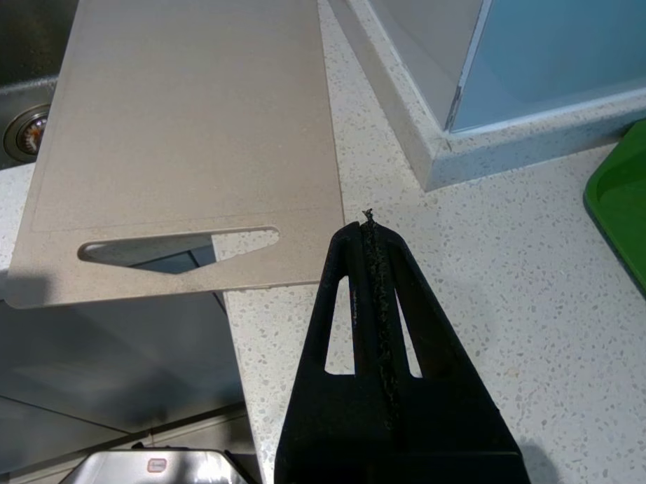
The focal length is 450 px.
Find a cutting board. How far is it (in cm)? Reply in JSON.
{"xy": [186, 155], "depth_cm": 38.1}
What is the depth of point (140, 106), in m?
0.406
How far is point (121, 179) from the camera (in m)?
0.371
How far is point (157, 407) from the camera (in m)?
0.866
